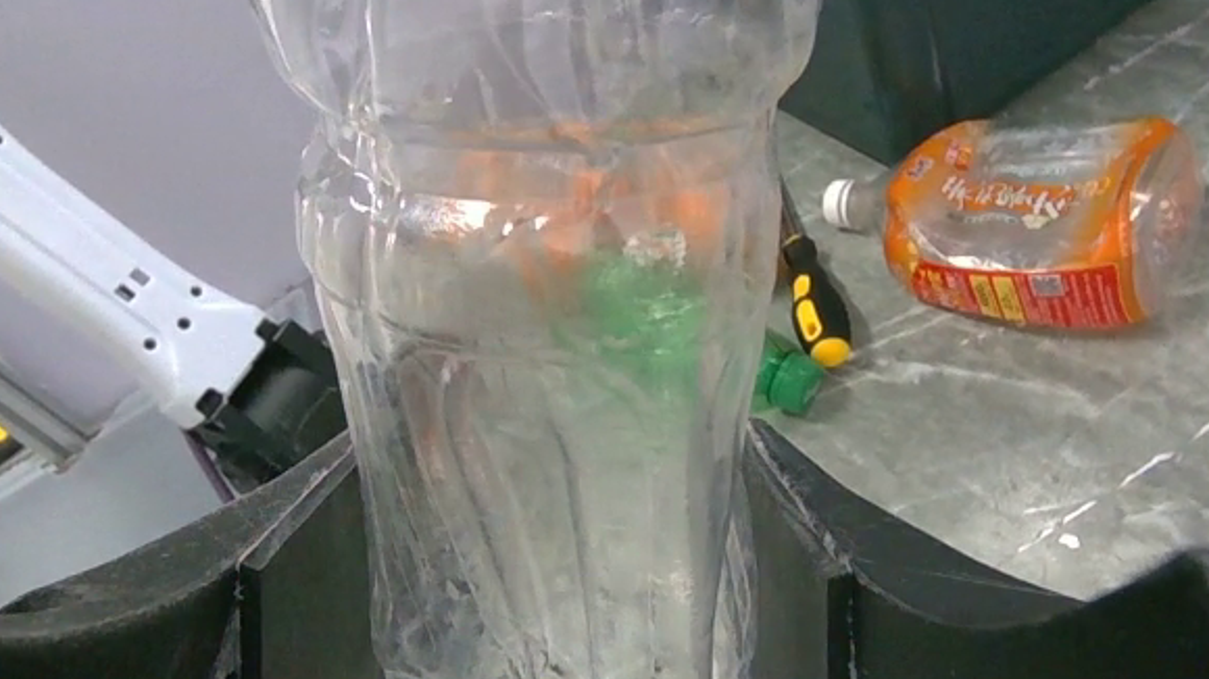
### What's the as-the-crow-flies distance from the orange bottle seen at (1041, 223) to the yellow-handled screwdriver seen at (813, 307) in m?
0.123 metres

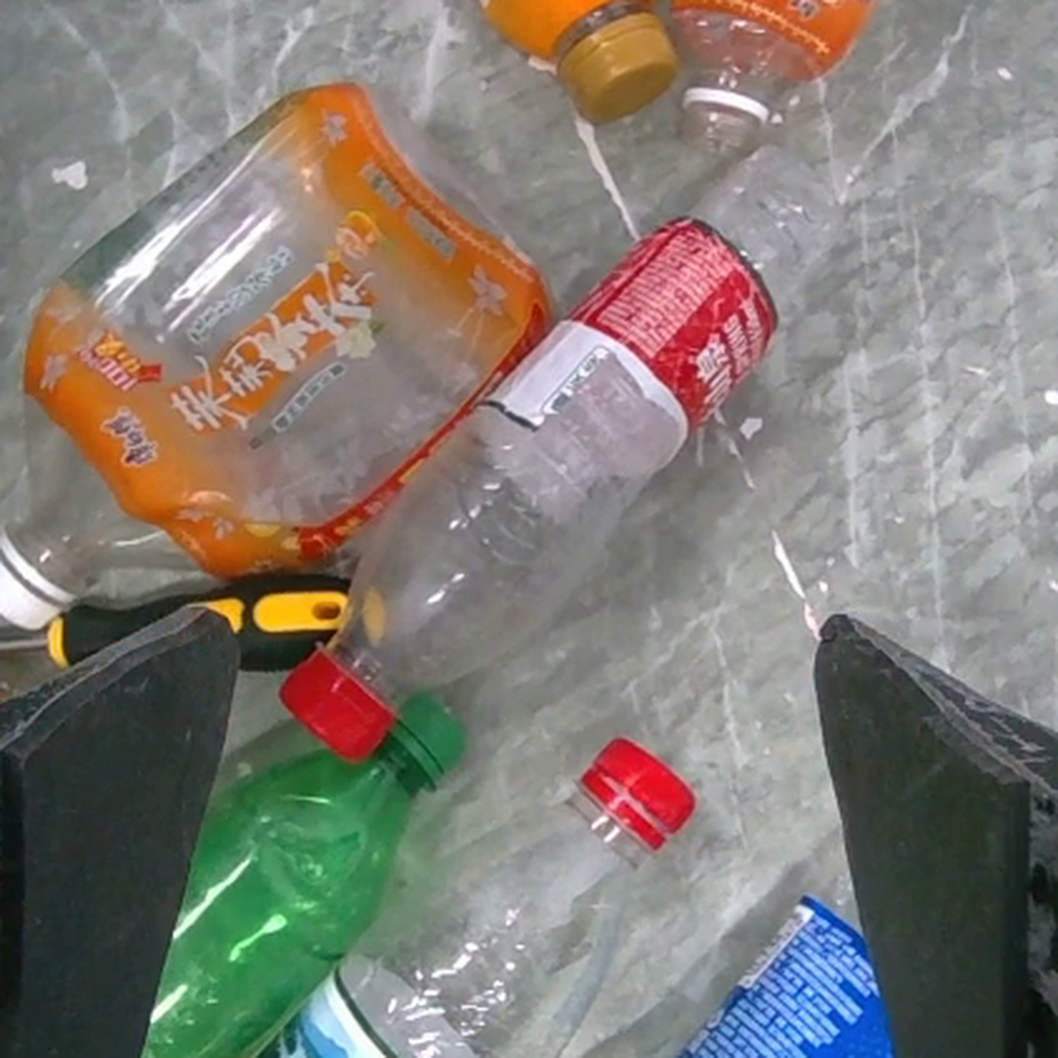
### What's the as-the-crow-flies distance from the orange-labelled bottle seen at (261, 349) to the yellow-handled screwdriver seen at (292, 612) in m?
0.081 metres

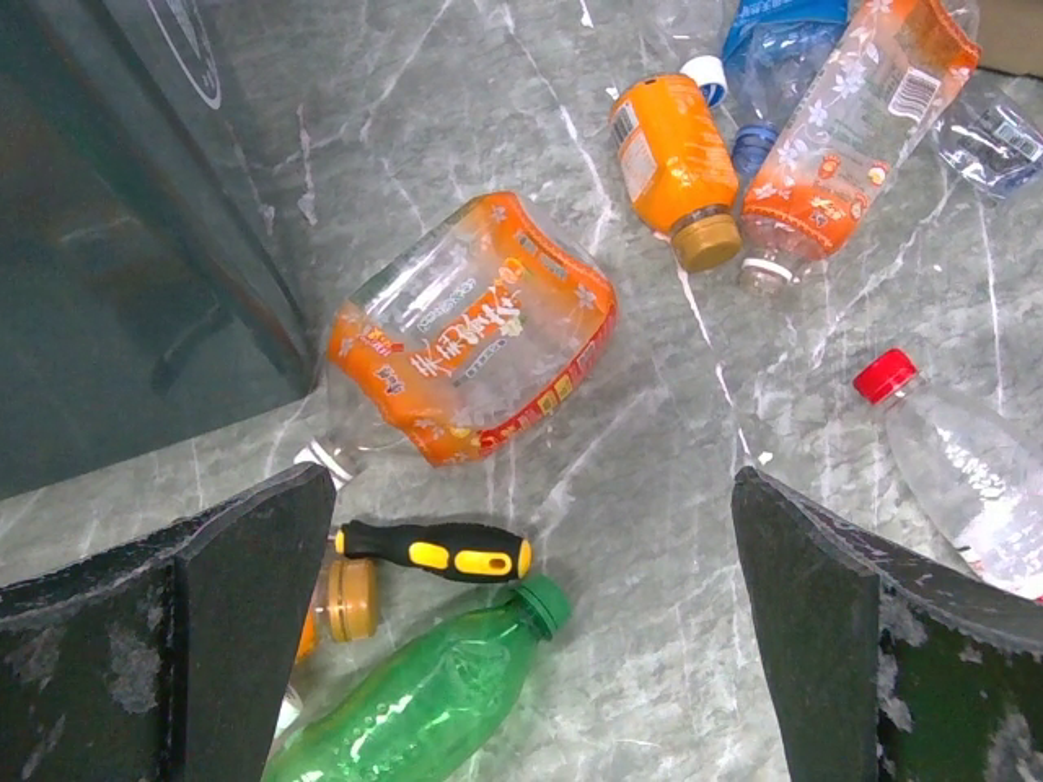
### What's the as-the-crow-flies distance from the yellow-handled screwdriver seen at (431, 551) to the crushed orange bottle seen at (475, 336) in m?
0.116 metres

